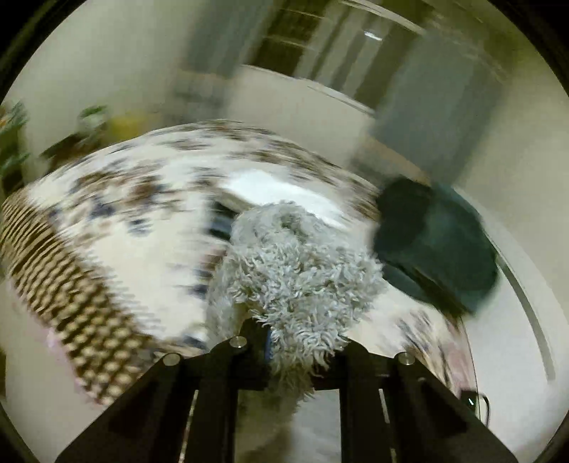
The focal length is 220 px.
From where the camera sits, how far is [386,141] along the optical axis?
1524mm

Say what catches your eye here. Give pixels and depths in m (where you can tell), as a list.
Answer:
- pants (295,263)
- dark teal folded garment (434,242): 0.697 m

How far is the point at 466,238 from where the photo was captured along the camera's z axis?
702 mm

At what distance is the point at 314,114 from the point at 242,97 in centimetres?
73.8

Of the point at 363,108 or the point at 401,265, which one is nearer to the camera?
the point at 401,265

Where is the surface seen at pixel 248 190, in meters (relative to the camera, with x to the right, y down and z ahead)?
(-0.110, -0.142, 0.605)

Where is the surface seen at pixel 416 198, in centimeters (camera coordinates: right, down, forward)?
(62.6, -19.8, 90.5)

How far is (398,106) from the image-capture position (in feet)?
4.364

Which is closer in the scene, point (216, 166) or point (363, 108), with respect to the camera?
point (216, 166)

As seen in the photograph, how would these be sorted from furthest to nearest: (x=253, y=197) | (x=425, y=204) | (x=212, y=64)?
(x=212, y=64) → (x=425, y=204) → (x=253, y=197)

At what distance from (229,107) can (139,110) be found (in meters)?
0.935

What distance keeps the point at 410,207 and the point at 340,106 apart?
4.036 feet

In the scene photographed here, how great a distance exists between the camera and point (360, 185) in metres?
1.486

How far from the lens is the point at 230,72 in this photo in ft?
5.002

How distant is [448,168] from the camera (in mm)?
1409

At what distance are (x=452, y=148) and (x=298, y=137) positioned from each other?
138.2cm

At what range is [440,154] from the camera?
1385 mm

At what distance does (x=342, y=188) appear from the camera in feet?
4.244
